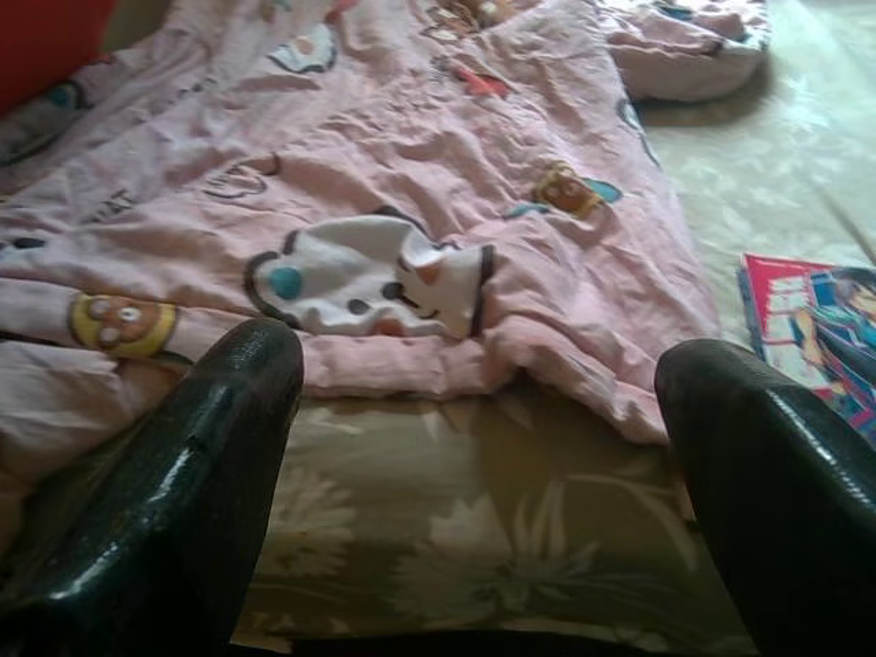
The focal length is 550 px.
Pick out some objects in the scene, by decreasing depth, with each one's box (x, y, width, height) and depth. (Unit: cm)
- red object: [452, 66, 57, 33], 61.2 cm
- pink blanket: [0, 0, 716, 549], 49.2 cm
- colorful comic book: [739, 255, 137, 190], 41.8 cm

